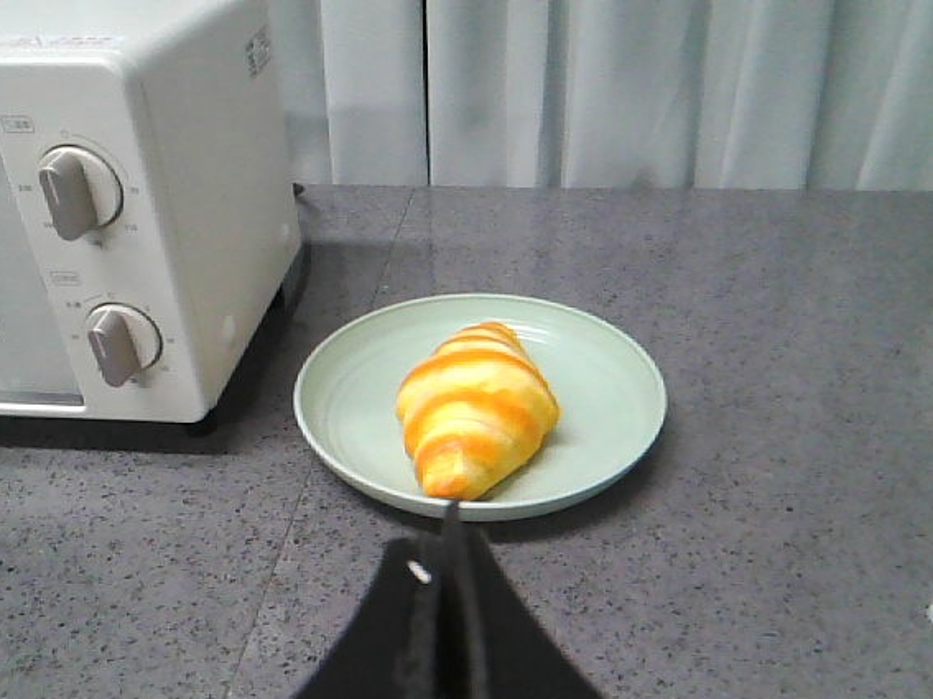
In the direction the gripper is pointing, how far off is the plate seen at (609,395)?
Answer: 318 millimeters
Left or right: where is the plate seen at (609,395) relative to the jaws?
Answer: right
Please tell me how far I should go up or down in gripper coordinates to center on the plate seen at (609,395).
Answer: 96 millimeters down
